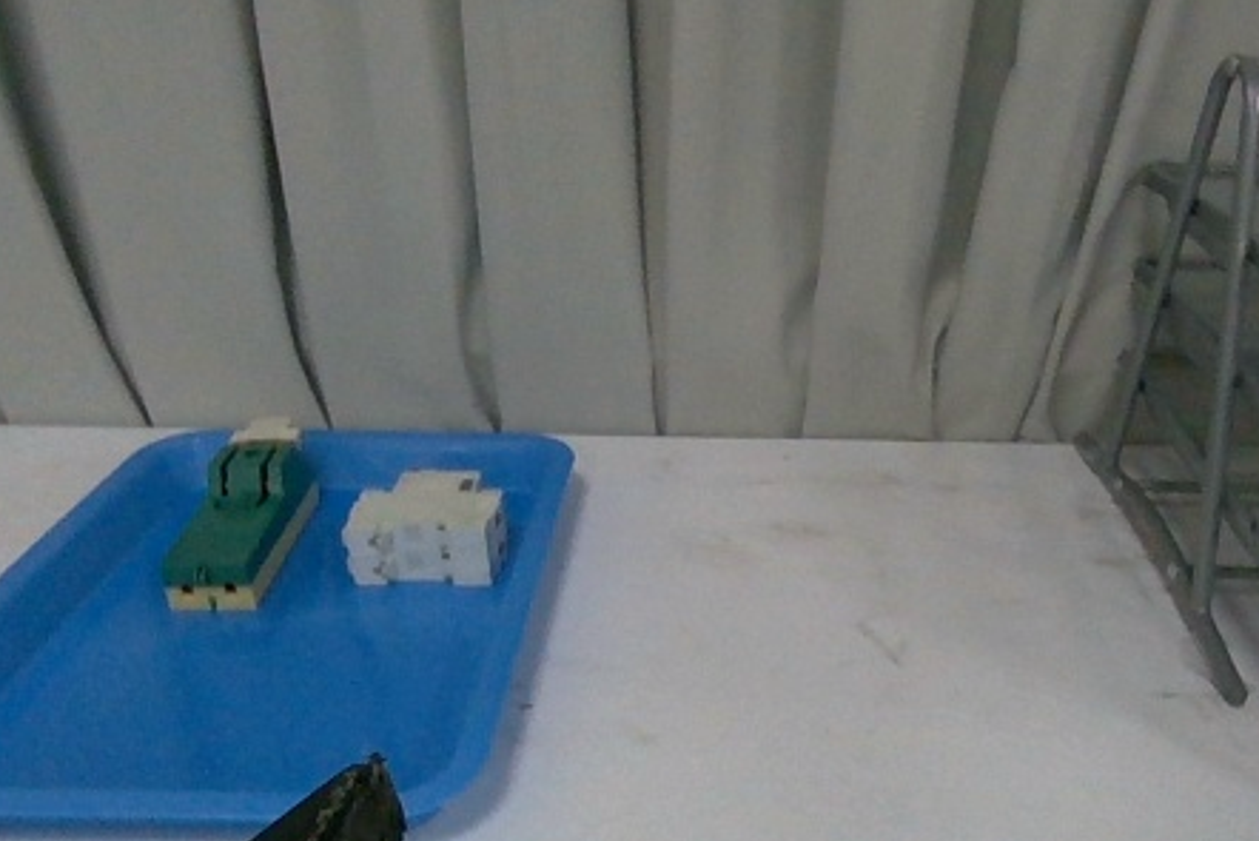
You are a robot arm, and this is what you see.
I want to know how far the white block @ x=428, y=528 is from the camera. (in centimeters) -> approximately 57.6 cm
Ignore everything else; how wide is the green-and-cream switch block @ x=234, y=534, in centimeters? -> approximately 5.3 cm
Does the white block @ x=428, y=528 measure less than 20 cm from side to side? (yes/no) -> yes
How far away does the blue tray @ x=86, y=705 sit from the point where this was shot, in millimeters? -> approximately 508 mm
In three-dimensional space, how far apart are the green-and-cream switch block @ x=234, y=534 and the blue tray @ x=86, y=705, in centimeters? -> approximately 11.1 cm
